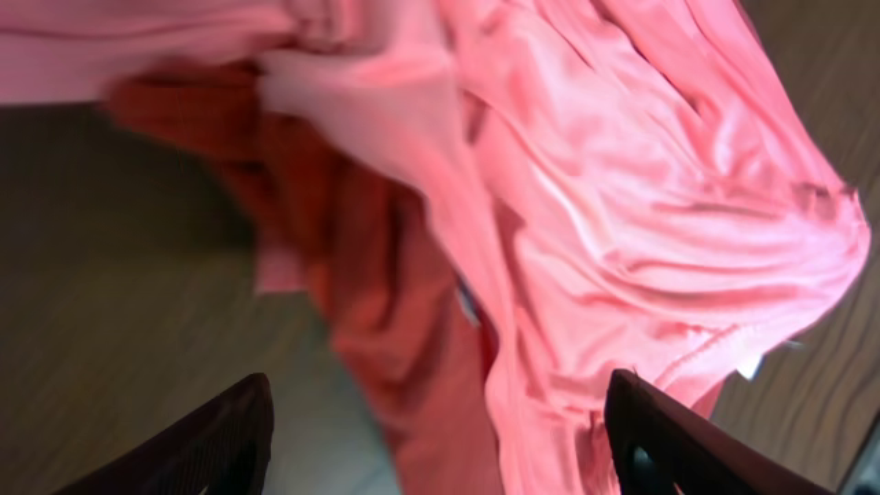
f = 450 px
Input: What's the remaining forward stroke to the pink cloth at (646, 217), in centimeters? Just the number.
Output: 13.5
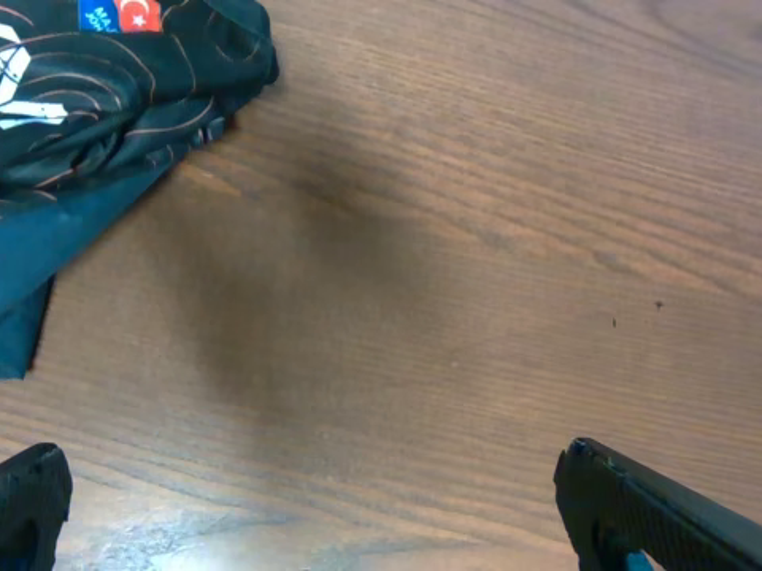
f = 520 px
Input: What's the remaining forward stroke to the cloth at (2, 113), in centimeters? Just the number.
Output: 15.8
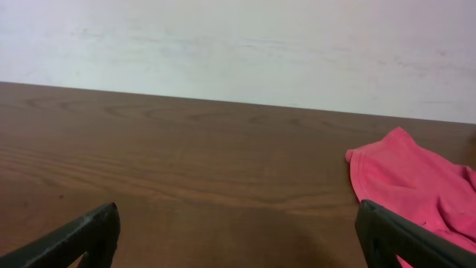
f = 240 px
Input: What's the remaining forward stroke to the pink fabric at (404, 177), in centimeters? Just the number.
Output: 22.6
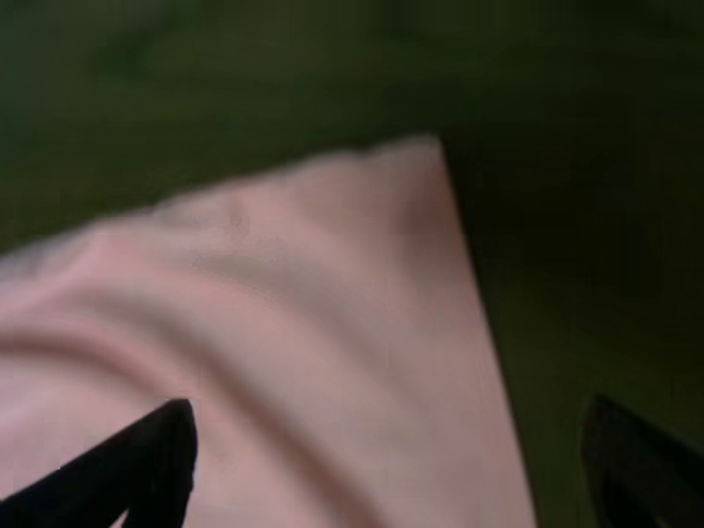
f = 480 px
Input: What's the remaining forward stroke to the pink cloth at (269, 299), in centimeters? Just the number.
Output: 10.5
